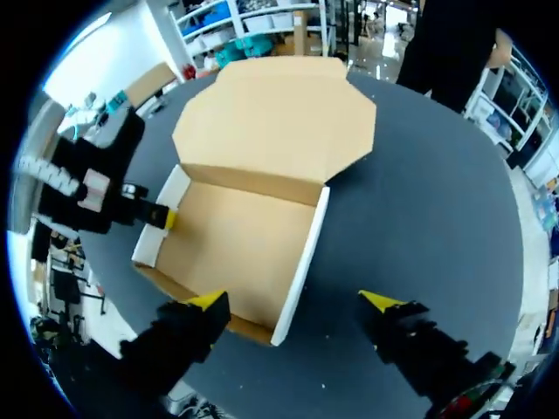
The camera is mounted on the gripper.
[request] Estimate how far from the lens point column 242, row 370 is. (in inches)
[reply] It's 5.5 in away.
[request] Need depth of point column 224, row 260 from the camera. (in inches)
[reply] Roughly 7.3 in.
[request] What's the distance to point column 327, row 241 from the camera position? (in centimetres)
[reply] I'd say 18.5 cm.
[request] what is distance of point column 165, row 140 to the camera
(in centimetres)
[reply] 30.7 cm from the camera.
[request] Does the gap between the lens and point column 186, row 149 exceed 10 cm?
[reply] Yes.
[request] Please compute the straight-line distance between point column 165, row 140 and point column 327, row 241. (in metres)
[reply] Estimated: 0.401 m.
